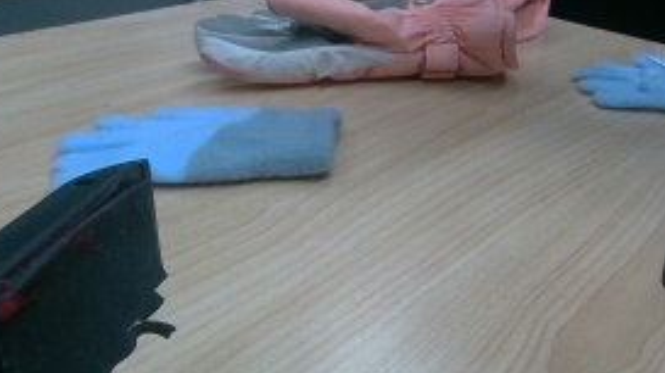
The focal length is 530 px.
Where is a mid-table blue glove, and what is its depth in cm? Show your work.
Position in the image: (203, 145)
Opposite edges: (59, 148), (334, 143)
Size in pixels = √((334 − 59)² + (148 − 143)²) = 275 px
Real size ≈ 13.4 cm
Distance = focal length × real size ÷ size in pixels = 530 × 13.4 ÷ 275 = 25.8 cm
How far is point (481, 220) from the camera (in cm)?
22.2
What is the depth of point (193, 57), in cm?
38.6
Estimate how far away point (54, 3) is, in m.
1.067
